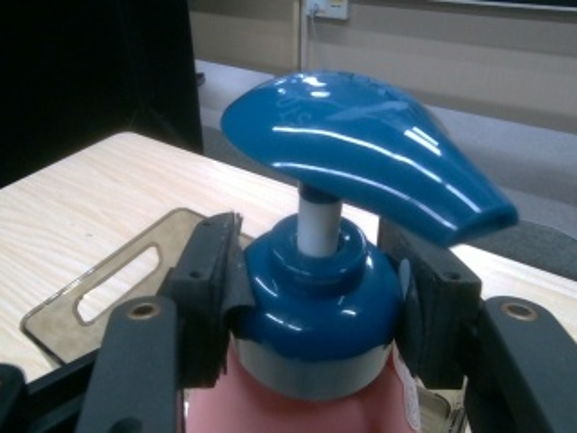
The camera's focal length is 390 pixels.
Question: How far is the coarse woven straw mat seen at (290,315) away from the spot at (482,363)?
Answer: Coarse woven straw mat not found.

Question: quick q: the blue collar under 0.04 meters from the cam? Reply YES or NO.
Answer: NO.

